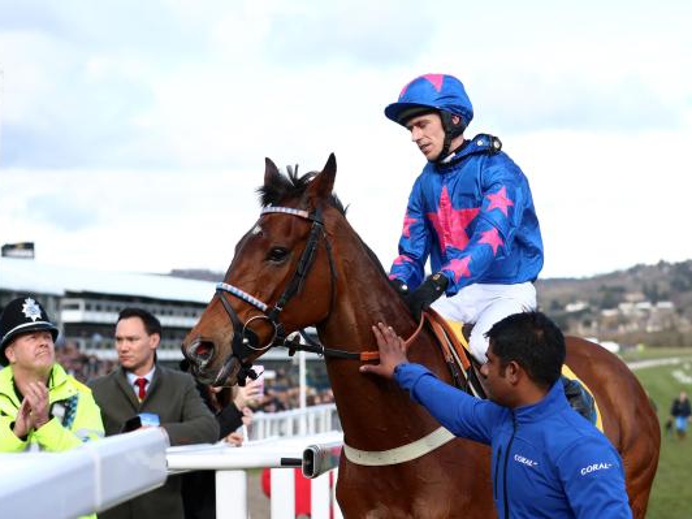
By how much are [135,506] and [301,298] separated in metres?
1.74

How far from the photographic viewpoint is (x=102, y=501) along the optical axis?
0.93 m

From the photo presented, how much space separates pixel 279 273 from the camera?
329 cm

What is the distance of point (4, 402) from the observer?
3337 millimetres

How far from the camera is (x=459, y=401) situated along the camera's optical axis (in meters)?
2.98

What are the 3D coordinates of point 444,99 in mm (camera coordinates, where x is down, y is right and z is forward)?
(-615, 377, 3864)

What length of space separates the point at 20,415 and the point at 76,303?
41.0m

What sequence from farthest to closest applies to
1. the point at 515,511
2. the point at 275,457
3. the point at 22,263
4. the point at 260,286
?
1. the point at 22,263
2. the point at 275,457
3. the point at 260,286
4. the point at 515,511

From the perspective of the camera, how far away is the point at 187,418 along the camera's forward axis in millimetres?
4859

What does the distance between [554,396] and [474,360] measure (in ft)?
3.56

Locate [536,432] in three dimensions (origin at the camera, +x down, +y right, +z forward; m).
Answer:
(0.44, 0.49, 2.56)

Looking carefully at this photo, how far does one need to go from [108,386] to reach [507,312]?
206cm

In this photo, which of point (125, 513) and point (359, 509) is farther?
point (125, 513)

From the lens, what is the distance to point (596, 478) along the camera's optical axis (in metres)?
2.37

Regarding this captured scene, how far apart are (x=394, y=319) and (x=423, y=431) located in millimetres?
402

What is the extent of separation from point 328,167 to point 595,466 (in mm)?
1514

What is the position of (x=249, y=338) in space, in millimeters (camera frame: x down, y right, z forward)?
(248, -303, 3149)

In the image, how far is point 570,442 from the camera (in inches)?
97.2

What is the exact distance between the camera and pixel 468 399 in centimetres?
297

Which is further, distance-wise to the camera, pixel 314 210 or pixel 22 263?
pixel 22 263

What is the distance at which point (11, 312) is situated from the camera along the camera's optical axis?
11.3 ft

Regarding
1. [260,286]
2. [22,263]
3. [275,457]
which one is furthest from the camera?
[22,263]

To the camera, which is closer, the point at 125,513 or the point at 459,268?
the point at 459,268
